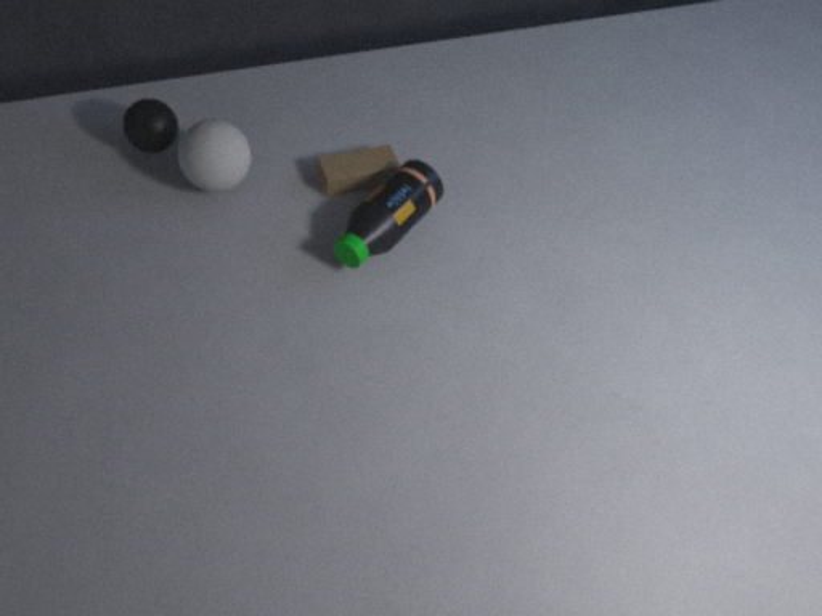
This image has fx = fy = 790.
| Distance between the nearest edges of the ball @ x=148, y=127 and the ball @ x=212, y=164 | 2.0 centimeters |
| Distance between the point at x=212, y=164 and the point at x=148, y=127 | 8.3 centimeters |
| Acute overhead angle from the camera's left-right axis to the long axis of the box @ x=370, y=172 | 21° |
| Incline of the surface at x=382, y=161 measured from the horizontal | 2° |
